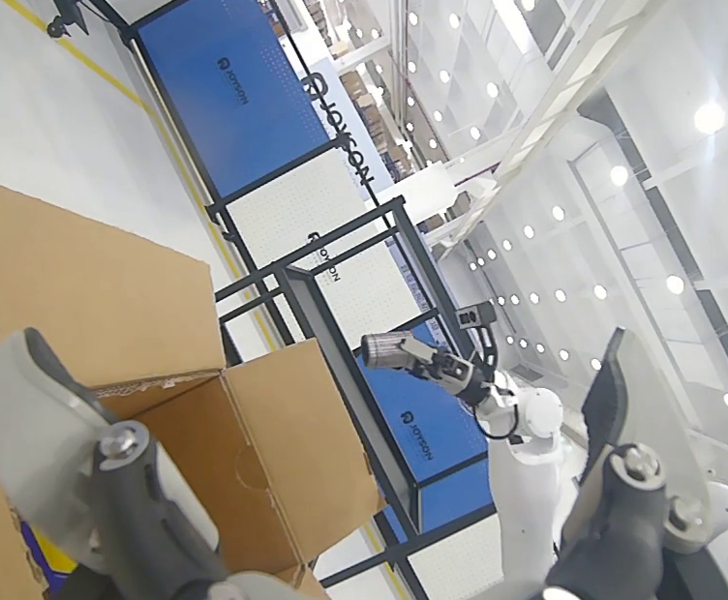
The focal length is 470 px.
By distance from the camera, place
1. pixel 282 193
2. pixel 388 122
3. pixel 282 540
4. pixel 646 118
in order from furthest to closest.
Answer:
pixel 388 122, pixel 646 118, pixel 282 193, pixel 282 540

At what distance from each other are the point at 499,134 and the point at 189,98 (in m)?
4.70

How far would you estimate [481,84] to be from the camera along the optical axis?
259.55 inches

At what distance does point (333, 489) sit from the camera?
531 millimetres

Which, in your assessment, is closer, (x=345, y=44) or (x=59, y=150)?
(x=59, y=150)

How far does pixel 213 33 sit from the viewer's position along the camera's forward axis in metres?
3.34

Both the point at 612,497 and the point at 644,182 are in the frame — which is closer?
the point at 612,497

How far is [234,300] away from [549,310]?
18.197 feet

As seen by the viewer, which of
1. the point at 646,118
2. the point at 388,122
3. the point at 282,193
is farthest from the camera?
the point at 388,122

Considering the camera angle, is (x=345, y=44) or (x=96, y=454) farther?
(x=345, y=44)

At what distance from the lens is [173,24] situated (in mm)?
3386

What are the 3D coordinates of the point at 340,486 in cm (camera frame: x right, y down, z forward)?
(-2.8, 21.7, 53.6)

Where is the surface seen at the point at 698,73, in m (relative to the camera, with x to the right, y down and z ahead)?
(3.476, -2.370, 4.572)

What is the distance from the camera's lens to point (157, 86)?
11.127 ft

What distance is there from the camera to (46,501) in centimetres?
8.2

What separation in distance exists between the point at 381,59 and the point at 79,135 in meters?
5.28

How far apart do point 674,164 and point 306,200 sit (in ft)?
14.89

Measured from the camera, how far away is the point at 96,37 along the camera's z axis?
2.87 meters

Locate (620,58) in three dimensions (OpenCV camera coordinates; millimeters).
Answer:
(2992, -2831, 5244)

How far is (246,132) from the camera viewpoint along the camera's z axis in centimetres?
331.2

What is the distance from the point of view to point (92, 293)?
0.32 m

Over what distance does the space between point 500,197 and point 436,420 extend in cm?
506.9

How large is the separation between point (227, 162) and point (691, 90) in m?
4.84
